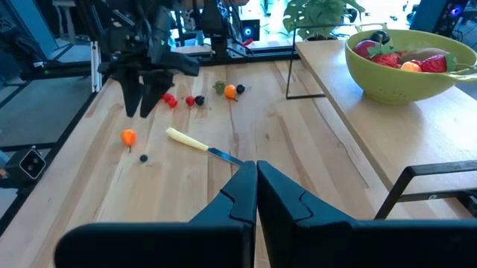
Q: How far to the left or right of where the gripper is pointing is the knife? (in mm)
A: 137 millimetres left
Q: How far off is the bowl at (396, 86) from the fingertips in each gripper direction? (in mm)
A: 179 millimetres right, 7 millimetres up and 191 millimetres forward
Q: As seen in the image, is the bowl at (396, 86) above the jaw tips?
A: yes
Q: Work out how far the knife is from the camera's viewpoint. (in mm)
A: about 513 millimetres
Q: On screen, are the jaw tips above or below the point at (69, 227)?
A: above
